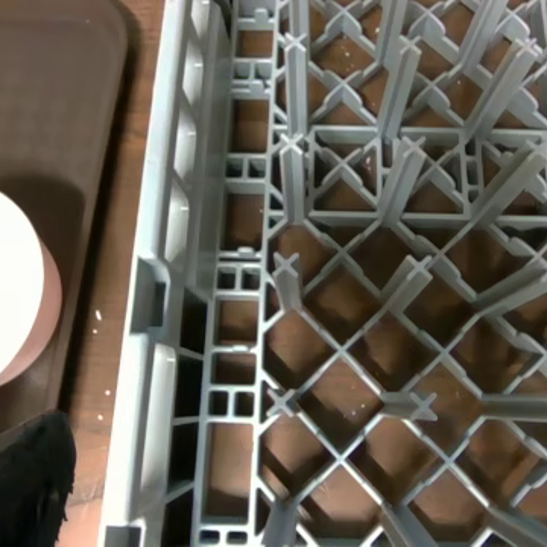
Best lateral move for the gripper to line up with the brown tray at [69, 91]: left.
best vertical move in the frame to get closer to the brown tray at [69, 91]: up
